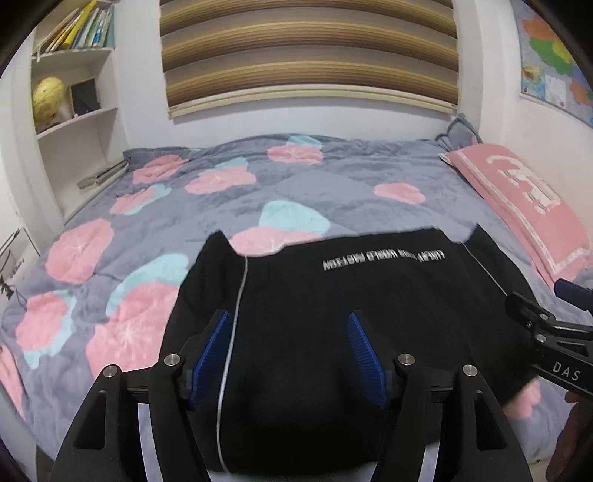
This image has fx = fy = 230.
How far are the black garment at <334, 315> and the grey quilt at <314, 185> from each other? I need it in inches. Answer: 19.5 in
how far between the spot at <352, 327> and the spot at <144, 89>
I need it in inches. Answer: 50.1 in
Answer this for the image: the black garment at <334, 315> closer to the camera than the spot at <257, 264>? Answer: yes
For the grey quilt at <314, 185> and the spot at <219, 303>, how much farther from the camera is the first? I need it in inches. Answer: 15.6 in
